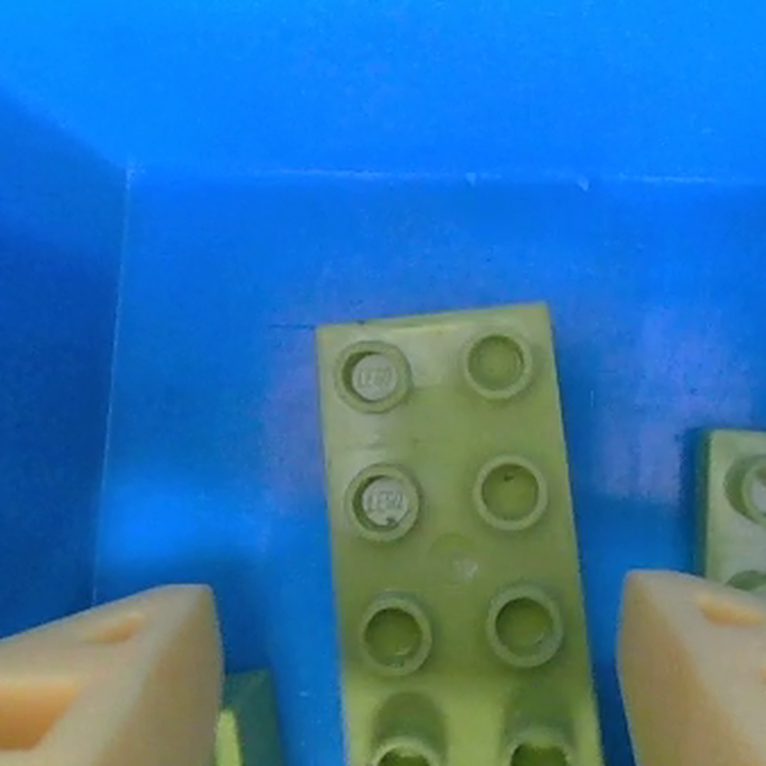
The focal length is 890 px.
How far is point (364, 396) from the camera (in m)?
0.117
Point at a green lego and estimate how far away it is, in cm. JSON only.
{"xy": [473, 726], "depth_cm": 11.0}
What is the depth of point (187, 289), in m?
0.140
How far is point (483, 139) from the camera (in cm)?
12.3
